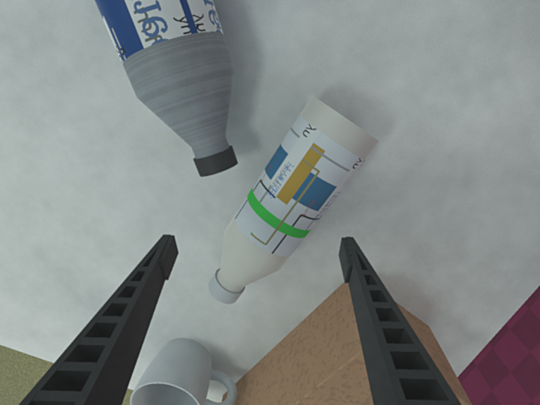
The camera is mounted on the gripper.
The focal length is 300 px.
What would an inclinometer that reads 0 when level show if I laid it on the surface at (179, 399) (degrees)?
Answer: 84°
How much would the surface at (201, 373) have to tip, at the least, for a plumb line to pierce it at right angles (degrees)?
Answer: 86°
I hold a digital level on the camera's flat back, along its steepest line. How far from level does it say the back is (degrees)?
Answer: 22°
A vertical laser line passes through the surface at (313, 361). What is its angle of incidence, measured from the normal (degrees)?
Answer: 90°
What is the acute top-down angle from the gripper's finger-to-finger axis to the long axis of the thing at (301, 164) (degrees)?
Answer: 58°
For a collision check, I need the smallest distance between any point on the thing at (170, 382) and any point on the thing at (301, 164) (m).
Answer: 0.095 meters
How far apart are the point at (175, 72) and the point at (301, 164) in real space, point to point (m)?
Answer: 0.093 meters
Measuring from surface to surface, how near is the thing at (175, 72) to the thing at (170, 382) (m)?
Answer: 0.196 meters
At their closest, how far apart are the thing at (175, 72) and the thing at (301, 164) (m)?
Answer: 0.019 meters
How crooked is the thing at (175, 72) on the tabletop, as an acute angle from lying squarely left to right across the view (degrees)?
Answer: 73°
